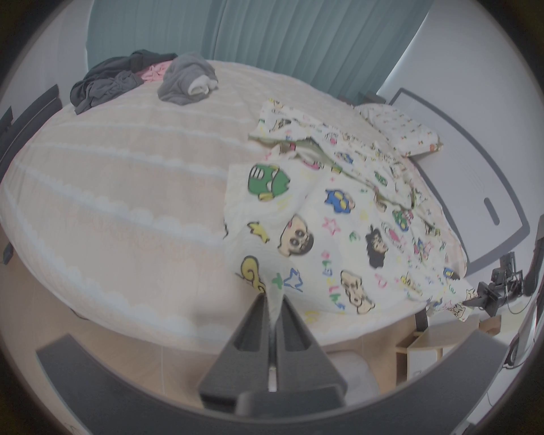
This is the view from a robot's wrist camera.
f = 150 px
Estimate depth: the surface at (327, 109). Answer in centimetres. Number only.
54.3
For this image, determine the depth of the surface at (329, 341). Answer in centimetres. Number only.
10.7
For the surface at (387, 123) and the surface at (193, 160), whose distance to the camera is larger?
surface at (387, 123)
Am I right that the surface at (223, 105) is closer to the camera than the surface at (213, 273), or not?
Nope.
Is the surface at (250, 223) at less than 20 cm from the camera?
Yep.
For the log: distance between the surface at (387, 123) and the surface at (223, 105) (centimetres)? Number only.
108.0
